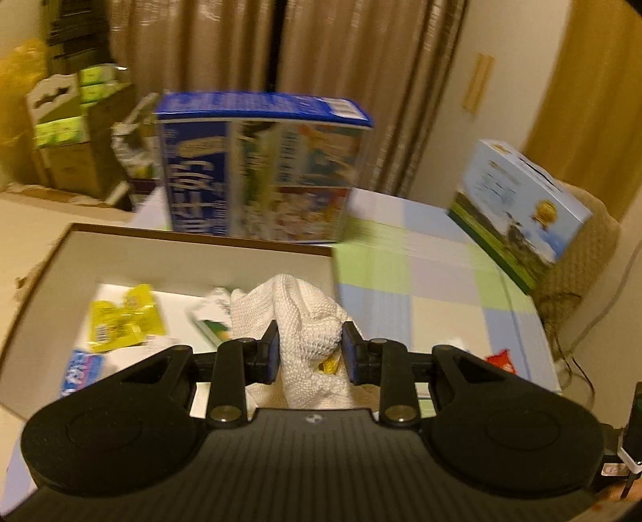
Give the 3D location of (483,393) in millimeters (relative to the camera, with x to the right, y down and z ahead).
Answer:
(43, 35, 61)

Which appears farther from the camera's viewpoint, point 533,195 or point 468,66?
point 468,66

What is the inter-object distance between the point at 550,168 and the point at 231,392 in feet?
2.67

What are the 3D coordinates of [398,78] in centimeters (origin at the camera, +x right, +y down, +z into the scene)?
(39.0, -80.9, 116.9)

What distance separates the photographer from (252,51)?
1.17m

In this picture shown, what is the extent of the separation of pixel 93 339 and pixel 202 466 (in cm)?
37.5

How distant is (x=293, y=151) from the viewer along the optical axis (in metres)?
0.38

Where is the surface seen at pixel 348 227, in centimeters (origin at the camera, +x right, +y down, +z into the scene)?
(6.7, -5.1, 56.5)

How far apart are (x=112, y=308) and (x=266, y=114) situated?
32.4 cm

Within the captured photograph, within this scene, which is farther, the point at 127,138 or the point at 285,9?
the point at 285,9

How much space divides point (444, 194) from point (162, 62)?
1.57m

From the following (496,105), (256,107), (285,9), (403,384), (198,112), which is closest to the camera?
(403,384)

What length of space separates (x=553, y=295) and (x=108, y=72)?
1.92 meters

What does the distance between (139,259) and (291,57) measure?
1263 mm

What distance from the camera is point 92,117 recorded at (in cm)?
76.6

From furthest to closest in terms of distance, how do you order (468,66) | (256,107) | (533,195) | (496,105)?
(468,66) > (496,105) > (533,195) > (256,107)

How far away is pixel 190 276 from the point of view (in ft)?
1.19

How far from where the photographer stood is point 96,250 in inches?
12.74

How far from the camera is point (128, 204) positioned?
1076 mm

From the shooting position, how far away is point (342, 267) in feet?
1.60

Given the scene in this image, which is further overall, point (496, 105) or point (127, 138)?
point (127, 138)

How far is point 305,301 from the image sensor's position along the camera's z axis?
15.4 cm

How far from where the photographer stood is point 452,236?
1.988ft
